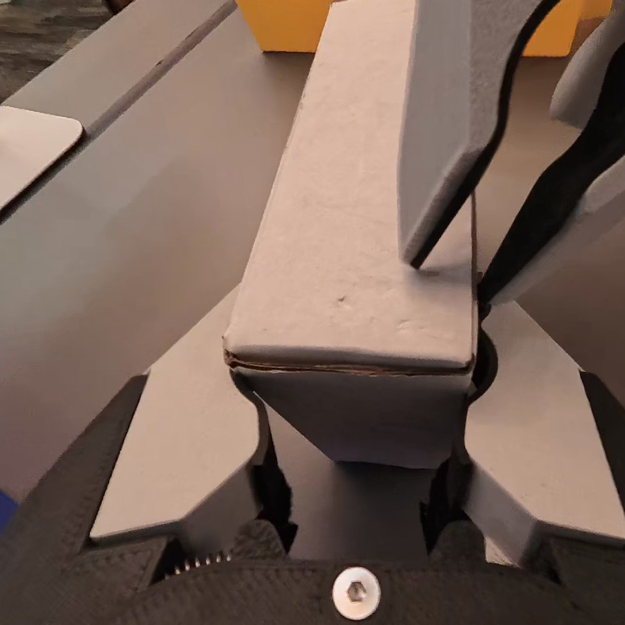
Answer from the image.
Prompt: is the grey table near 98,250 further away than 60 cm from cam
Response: no

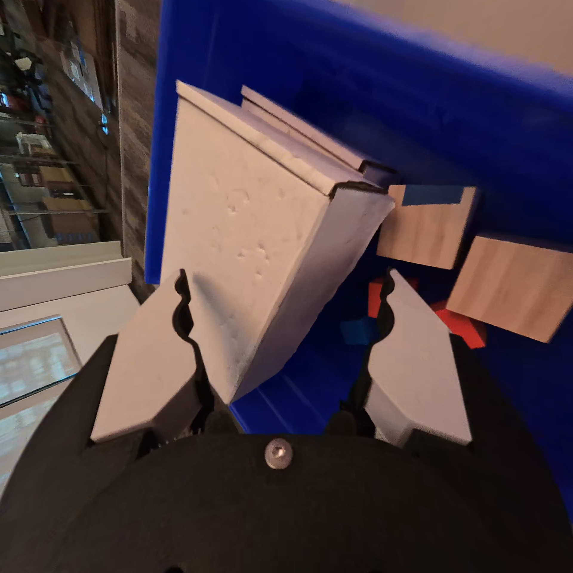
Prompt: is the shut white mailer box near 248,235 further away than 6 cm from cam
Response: yes

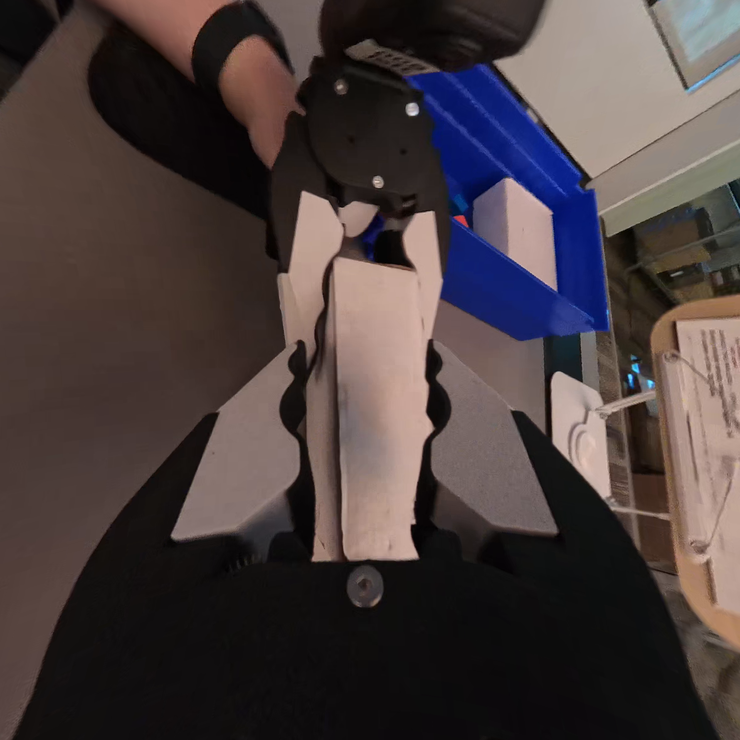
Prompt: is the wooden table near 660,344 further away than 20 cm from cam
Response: yes

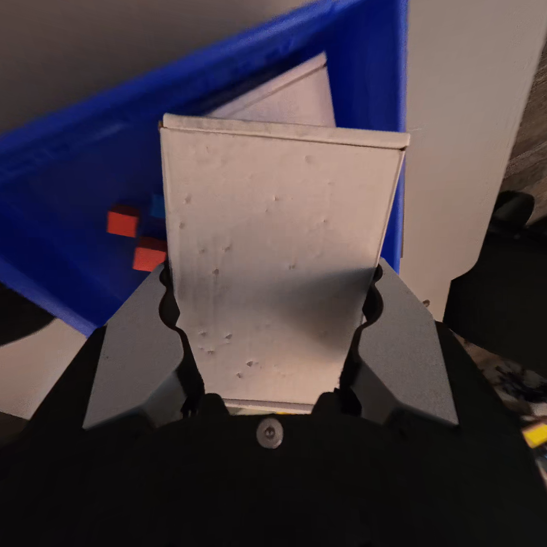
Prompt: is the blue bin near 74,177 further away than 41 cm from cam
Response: no

